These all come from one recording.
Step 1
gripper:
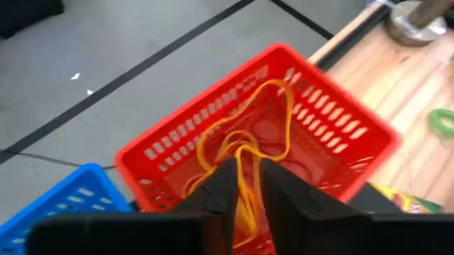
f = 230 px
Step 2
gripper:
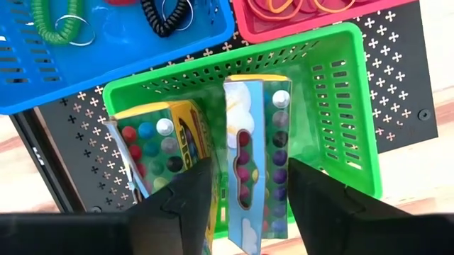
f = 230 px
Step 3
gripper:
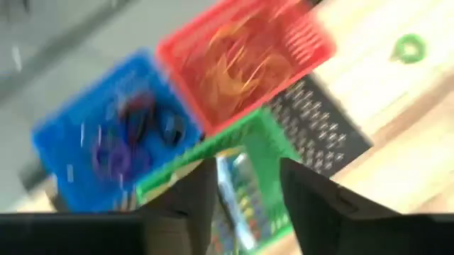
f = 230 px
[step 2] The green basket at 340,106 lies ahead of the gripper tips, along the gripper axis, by 2 inches.
